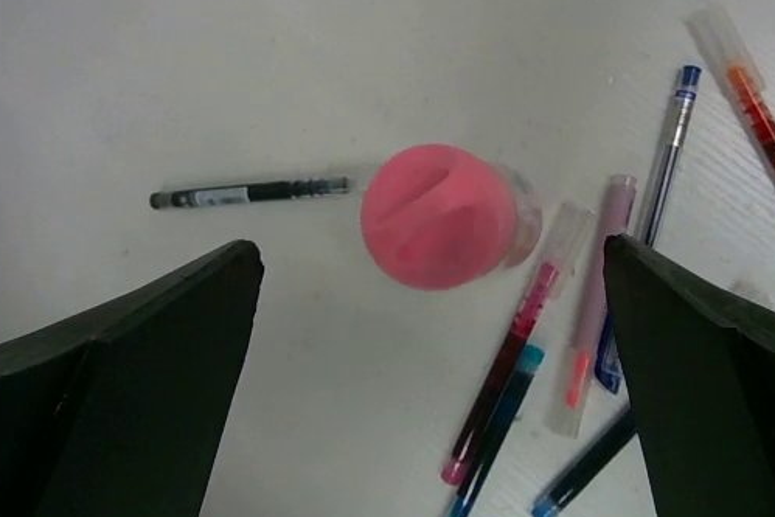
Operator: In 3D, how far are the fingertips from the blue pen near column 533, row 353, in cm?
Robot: around 14.8cm
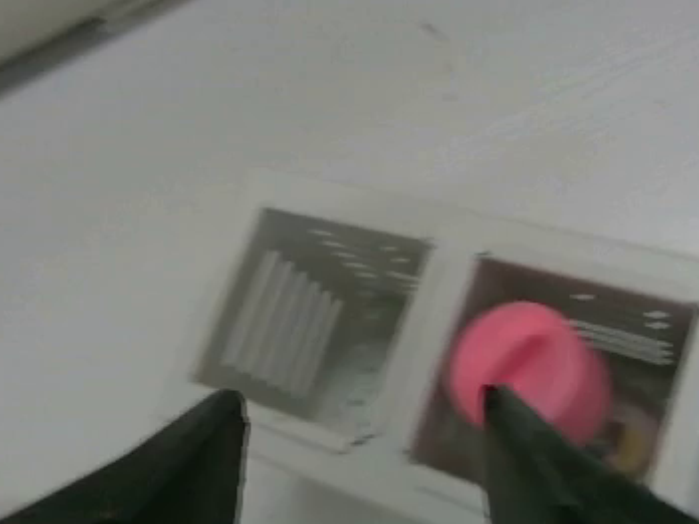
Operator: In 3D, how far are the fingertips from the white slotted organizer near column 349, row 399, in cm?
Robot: around 24.8cm
